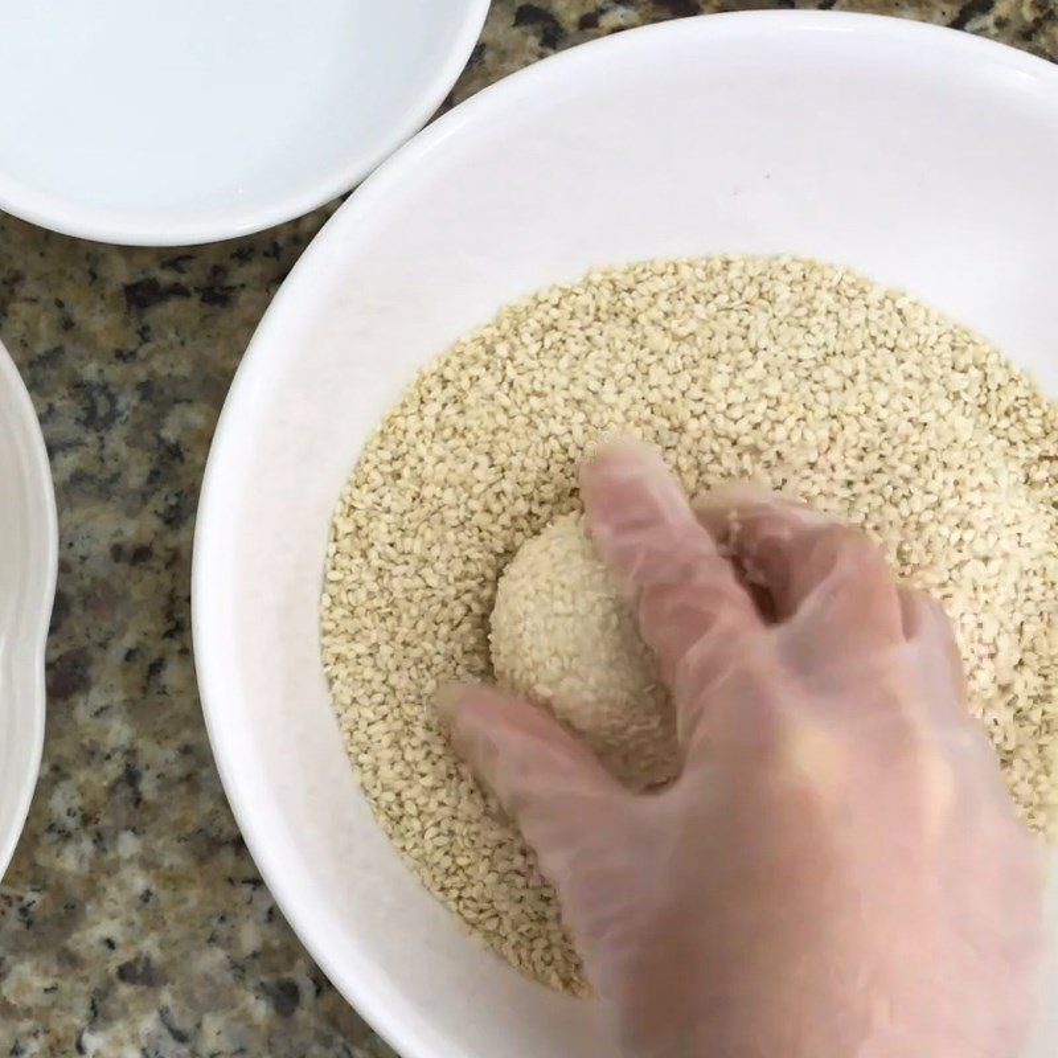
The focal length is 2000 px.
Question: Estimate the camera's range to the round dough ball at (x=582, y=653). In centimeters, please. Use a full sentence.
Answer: The depth of the round dough ball at (x=582, y=653) is 38.9 centimeters.

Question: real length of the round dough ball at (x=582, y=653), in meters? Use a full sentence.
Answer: The true length of the round dough ball at (x=582, y=653), not its pixel size, is 0.053 meters.

